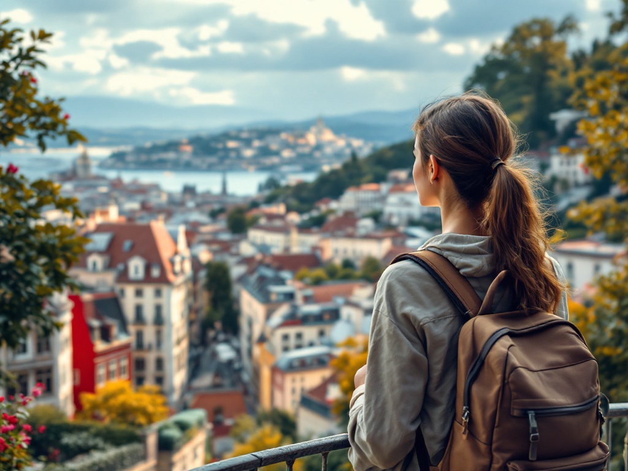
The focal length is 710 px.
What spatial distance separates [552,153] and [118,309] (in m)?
49.5

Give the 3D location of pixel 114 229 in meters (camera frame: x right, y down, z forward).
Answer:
(-10.83, -0.32, 38.41)

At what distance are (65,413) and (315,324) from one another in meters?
24.1

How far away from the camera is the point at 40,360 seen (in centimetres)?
2023

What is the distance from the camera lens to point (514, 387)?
4.77 feet

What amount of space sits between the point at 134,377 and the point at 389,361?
35.6 metres

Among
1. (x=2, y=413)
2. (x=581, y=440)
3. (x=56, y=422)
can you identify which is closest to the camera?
(x=581, y=440)

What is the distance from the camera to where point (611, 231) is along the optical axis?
298 inches

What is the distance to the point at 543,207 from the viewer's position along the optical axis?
1.96 m

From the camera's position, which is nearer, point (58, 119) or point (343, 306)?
point (58, 119)

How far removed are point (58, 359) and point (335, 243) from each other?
54.1 metres

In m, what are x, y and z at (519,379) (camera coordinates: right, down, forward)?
(0.42, 0.30, 1.46)

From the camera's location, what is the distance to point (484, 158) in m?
1.73

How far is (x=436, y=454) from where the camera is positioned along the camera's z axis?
64.5 inches

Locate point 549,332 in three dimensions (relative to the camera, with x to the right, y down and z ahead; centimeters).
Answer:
(52, 22, 157)

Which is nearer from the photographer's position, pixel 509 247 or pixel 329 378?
pixel 509 247

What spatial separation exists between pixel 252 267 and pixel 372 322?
61.9 m

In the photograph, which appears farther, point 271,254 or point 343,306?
point 271,254

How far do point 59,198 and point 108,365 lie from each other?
79.4 feet

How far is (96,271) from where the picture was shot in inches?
1421

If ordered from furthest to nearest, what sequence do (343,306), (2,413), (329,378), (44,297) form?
(343,306) → (329,378) → (44,297) → (2,413)

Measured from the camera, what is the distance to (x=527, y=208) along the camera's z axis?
1.72m

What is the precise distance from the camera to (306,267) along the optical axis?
217 feet
